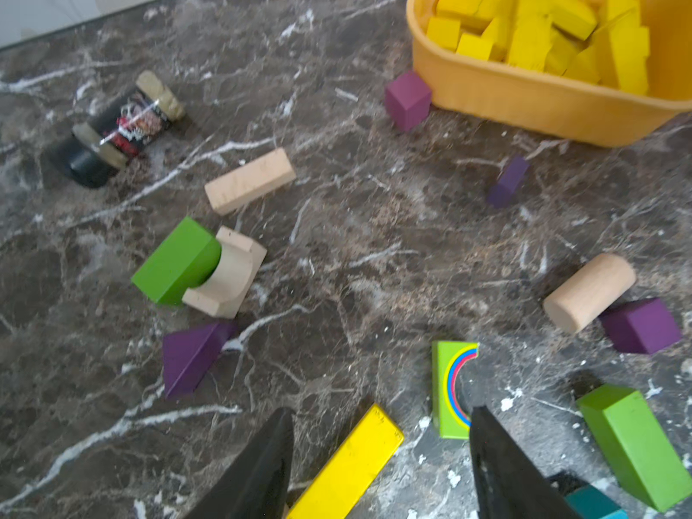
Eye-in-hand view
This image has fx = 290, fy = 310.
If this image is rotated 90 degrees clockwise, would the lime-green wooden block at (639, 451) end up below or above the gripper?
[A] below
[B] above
[A]
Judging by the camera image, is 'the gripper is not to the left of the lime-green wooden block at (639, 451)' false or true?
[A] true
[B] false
[B]
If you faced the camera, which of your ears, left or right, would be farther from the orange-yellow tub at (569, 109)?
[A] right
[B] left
[A]
